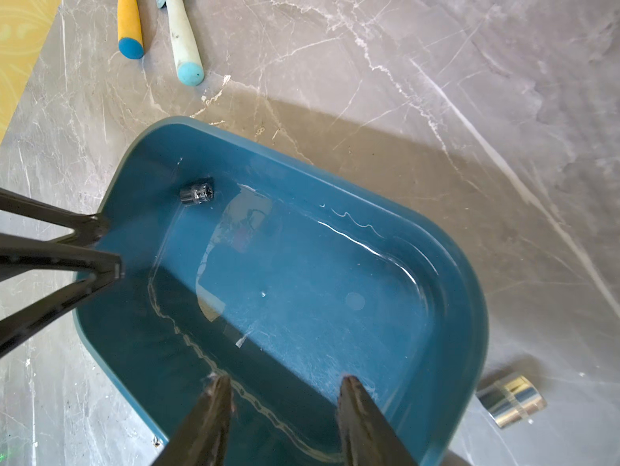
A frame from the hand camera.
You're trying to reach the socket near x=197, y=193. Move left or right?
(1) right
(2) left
2
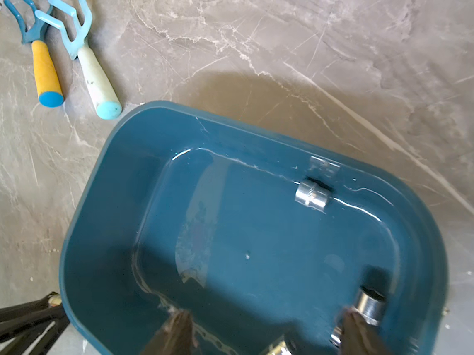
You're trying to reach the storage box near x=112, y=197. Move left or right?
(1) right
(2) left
2
